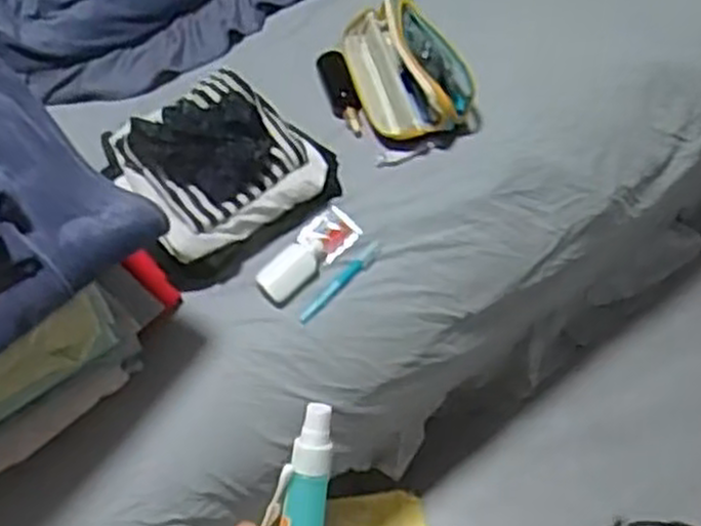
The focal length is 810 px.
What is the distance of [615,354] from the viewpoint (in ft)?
4.937

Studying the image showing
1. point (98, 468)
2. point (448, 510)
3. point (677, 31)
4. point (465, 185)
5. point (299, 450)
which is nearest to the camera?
point (299, 450)

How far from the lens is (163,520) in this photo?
0.974 metres

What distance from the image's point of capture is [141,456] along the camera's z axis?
97.7 centimetres

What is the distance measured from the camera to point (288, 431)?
1.016 metres

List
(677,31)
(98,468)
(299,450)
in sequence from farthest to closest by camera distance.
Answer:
(677,31) → (98,468) → (299,450)

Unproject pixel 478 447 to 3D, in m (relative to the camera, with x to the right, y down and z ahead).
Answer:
(0.232, 0.336, 1.461)

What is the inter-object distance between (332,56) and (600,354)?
76.2 cm

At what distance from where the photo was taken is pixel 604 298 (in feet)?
4.725

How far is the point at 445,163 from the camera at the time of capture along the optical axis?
3.674ft

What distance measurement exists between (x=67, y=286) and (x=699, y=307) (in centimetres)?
117.0

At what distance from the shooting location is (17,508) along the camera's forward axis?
0.954 metres

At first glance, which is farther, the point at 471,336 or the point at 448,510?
the point at 448,510

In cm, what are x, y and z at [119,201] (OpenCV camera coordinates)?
(-24.1, -6.4, 84.4)

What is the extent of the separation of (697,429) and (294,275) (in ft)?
2.830

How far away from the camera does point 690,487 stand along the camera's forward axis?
1.419 m

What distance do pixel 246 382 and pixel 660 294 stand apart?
87.5 centimetres

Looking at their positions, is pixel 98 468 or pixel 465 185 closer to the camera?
pixel 98 468

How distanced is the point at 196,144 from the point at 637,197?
662mm

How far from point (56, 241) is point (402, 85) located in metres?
0.548

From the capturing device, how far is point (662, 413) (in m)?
1.469

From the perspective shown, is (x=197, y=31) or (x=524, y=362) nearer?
(x=197, y=31)

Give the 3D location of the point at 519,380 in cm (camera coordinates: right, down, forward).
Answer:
(30.2, 21.1, 143.9)
